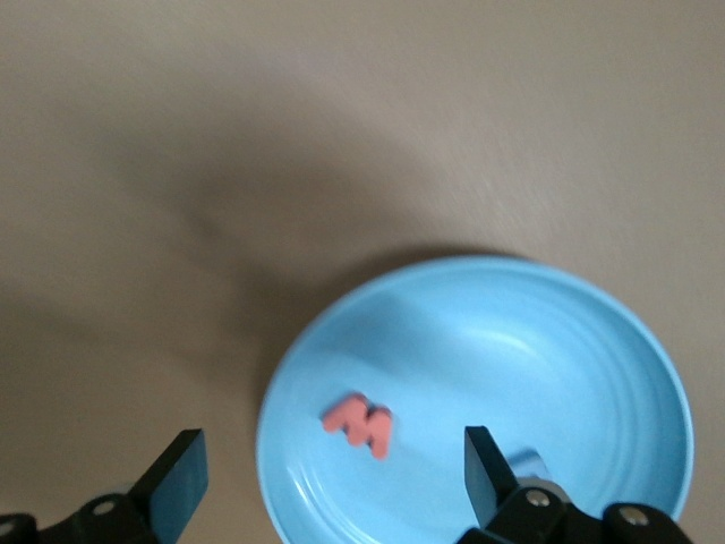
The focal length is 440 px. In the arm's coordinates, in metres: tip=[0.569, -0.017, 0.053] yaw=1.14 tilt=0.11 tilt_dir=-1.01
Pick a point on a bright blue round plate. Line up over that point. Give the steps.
Bright blue round plate: pixel (512, 346)
Where the gripper would land: (347, 377)
Offset right in the picture ≈ 0.078 m
Offset up in the picture ≈ 0.015 m
Picture right, in the arm's axes = (cos(yaw), sin(yaw)) = (cos(1.14), sin(1.14)) = (0.418, 0.909)
Picture up, in the arm's axes = (-sin(yaw), cos(yaw)) = (-0.909, 0.418)
Move = offset right * picture right + offset up * picture up = 0.078 * (0.418, 0.909) + 0.015 * (-0.909, 0.418) = (0.019, 0.077) m
Goal = tip + move = (0.569, -0.017) + (0.019, 0.077) = (0.588, 0.060) m
Distance to move = sqrt(0.019^2 + 0.077^2) = 0.079 m
Lined up before moving (within 0.02 m)? 0.079 >= 0.02, so no
